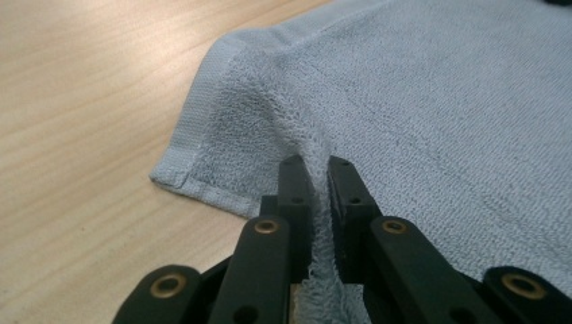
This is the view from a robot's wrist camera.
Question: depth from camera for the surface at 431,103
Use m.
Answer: Approximately 0.15 meters.

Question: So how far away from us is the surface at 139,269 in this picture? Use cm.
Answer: About 10 centimeters from the camera.

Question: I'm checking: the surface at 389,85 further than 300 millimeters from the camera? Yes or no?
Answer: No

